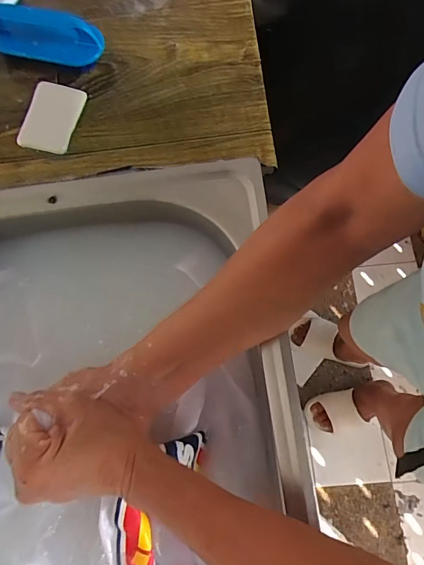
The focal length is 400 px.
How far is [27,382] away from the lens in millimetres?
395

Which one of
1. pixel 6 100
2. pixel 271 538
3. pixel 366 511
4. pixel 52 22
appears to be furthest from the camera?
pixel 366 511

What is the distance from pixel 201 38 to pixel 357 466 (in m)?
1.053

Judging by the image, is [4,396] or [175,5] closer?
[4,396]

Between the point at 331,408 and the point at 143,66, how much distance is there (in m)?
0.939

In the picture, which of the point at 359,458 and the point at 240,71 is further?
the point at 359,458

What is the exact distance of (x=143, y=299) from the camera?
42.8 centimetres

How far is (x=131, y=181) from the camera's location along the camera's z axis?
39.4 cm

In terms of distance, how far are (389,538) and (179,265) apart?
101.5 centimetres

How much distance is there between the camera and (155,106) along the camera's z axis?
418 mm

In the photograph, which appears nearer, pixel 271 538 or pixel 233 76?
pixel 271 538

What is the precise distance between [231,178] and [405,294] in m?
0.307

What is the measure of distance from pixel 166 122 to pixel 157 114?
1.4cm

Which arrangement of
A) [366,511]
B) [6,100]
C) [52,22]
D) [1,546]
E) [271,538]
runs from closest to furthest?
[271,538], [1,546], [52,22], [6,100], [366,511]

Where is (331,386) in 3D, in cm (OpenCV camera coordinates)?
(33.2, 29.1, 110.9)

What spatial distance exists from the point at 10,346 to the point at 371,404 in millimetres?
927

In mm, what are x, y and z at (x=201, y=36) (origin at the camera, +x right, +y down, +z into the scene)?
(-11, -272, 439)

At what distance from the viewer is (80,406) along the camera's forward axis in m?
0.286

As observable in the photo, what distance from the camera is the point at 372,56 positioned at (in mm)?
948

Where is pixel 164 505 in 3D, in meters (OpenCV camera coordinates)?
(-0.033, 0.153, 0.273)

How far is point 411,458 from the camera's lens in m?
0.451

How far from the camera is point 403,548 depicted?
3.291 feet

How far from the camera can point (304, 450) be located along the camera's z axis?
32.4 cm
